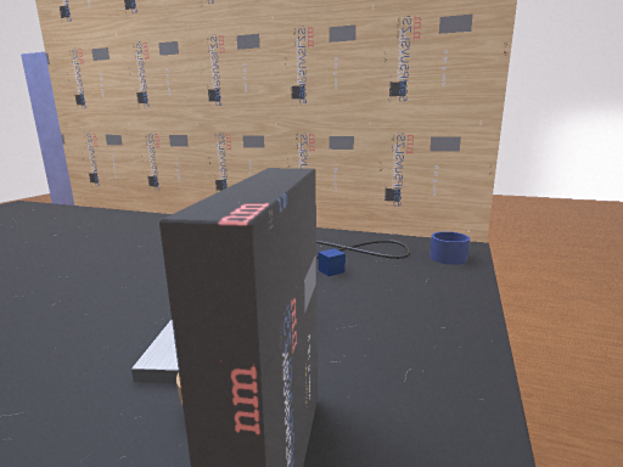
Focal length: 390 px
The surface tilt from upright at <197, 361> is 0 deg.
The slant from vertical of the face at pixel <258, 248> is 0 deg.
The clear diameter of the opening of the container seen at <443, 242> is 4.5 centimeters.
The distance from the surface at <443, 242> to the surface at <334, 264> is 15.8 centimeters.
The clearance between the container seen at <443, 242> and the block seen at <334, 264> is 13.5 centimeters.
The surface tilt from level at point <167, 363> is 1 deg.
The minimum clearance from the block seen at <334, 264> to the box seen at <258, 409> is 22.7 centimeters.
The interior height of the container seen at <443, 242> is 3.0 centimeters.
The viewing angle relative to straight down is 73 deg.
